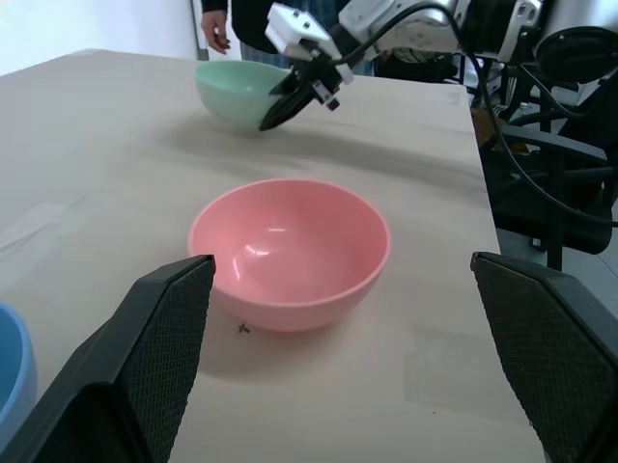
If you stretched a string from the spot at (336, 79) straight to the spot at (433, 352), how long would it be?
Around 28.7 centimeters
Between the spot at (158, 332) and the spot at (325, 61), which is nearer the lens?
The spot at (158, 332)
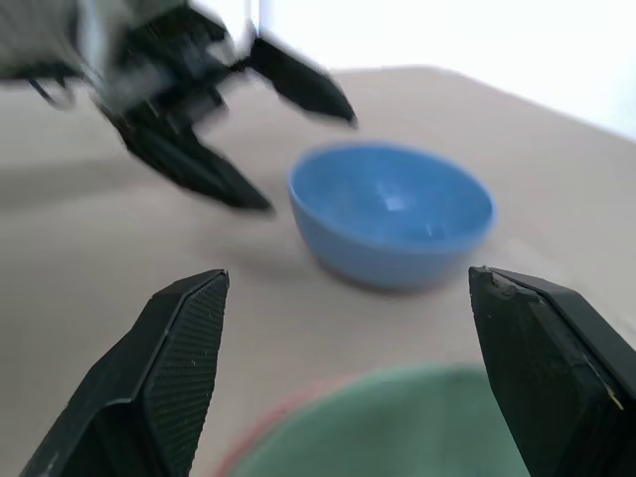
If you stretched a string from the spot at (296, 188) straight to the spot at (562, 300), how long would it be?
Around 19.6 centimeters
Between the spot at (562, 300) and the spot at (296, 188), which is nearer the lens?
The spot at (562, 300)
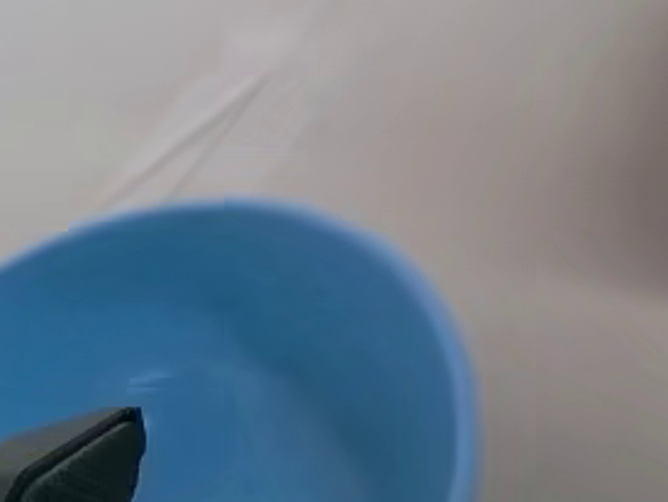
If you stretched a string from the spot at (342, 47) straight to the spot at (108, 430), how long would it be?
Around 27.1 centimeters
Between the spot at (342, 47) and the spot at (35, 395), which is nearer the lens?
The spot at (35, 395)
